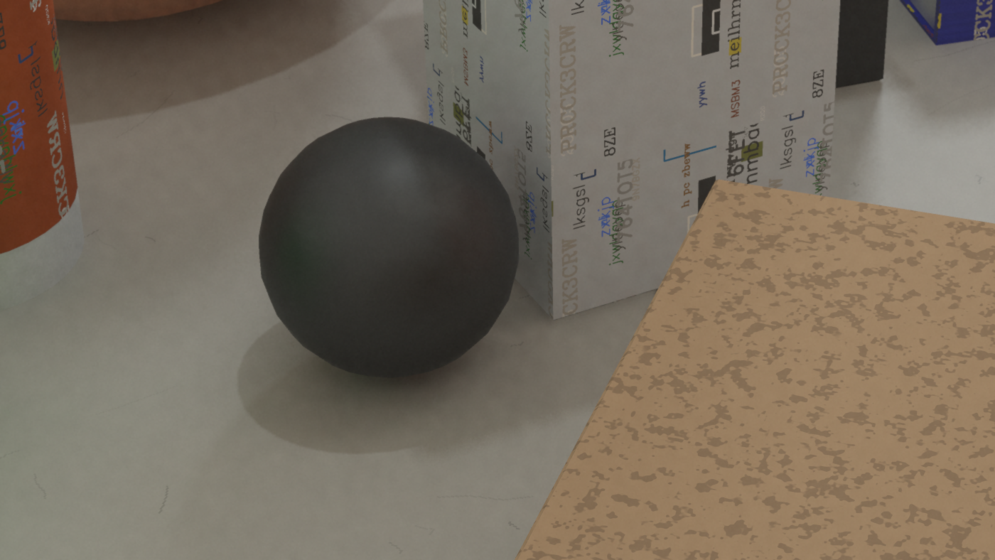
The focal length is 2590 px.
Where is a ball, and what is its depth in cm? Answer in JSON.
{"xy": [389, 247], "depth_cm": 53.7}
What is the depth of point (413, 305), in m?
0.540
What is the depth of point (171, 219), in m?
0.630
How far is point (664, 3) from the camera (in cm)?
55.8
